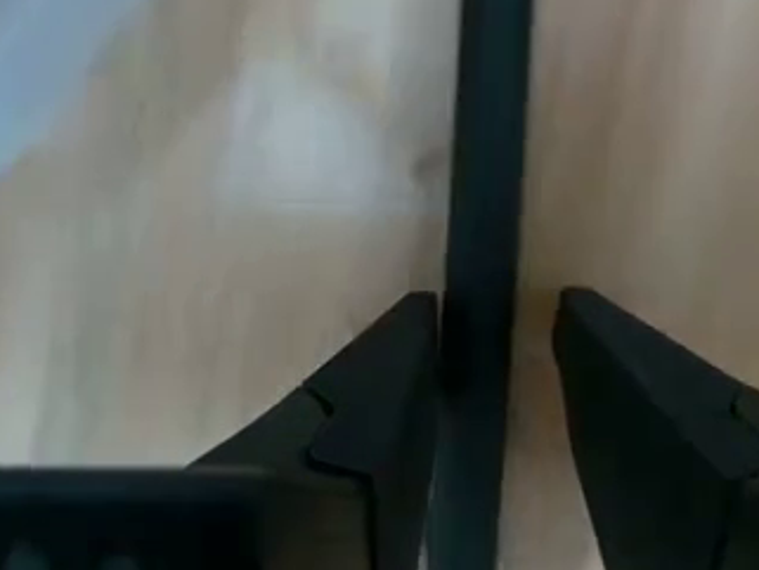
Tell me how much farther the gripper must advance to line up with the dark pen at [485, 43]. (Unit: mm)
9 millimetres
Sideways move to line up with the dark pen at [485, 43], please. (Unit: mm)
left: 3 millimetres
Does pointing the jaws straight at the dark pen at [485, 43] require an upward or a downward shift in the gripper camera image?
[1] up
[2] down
1
